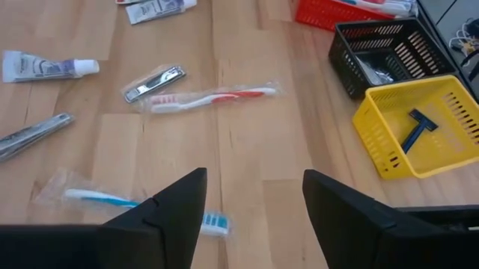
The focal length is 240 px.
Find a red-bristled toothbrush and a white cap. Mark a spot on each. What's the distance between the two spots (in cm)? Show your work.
Red-bristled toothbrush: pixel (165, 104), depth ≈ 28.3 cm
White cap: pixel (87, 66), depth ≈ 28.1 cm
Difference across the image ≈ 10.1 cm
Depth difference = 28.3 - 28.1 = 0.2 cm
Straight-line distance = sqrt(difference across the image^2 + depth difference^2) = sqrt(10.1^2 + 0.2^2) = 10.1 cm
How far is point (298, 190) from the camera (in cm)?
27.7
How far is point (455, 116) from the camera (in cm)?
32.6
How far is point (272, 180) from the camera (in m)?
0.277
